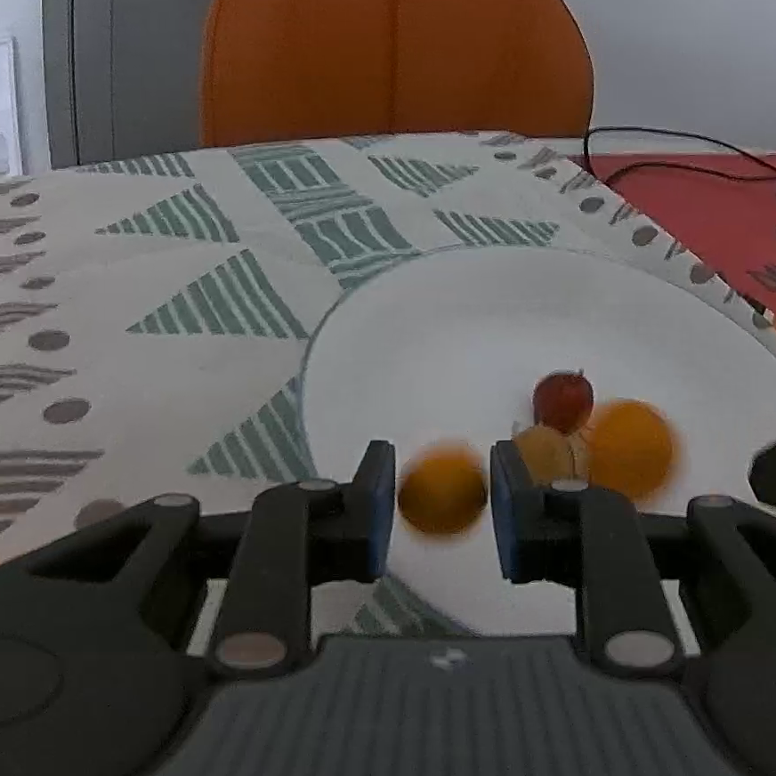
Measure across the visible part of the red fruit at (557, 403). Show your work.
Actual size ~ 2.4 cm
Endpoints: (532, 403), (594, 403)
Apparent size = 594 - 532 = 62 px
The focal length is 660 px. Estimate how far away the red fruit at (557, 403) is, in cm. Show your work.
Depth = focal length * actual size / apparent size = 660 * 2.4 / 62 = 25.5 cm
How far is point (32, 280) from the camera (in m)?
0.276
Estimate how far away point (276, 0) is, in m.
0.584
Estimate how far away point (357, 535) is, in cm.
9.7
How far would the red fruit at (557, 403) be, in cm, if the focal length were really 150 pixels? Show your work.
Depth = focal length * actual size / apparent size = 150 * 2.4 / 62 = 5.8 cm
